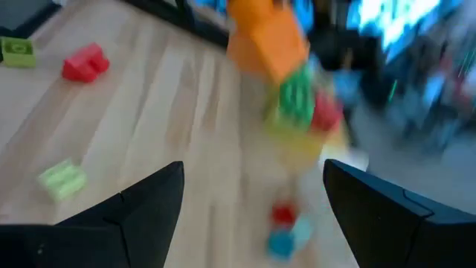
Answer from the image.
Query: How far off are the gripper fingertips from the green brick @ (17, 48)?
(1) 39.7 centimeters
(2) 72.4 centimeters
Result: (1) 39.7 centimeters
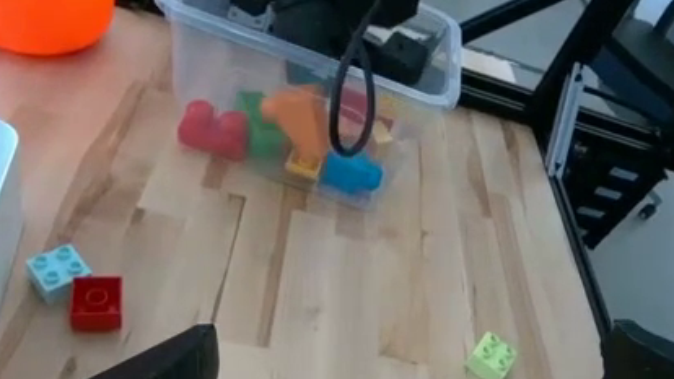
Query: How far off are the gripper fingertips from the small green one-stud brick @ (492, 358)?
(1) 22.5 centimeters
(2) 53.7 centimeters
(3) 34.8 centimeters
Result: (3) 34.8 centimeters
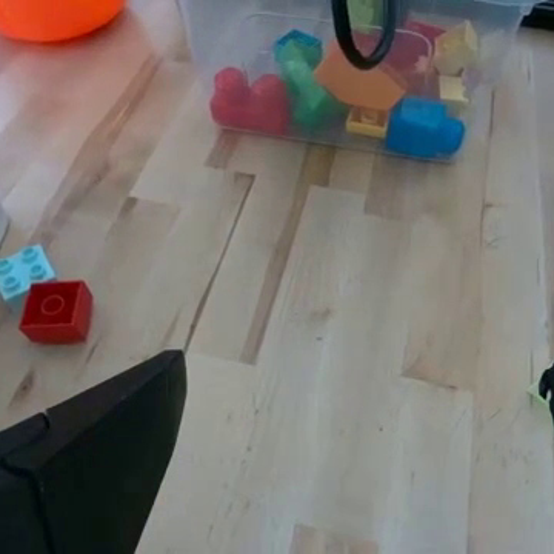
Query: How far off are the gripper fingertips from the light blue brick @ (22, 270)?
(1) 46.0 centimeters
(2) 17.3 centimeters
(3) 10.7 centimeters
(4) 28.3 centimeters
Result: (4) 28.3 centimeters
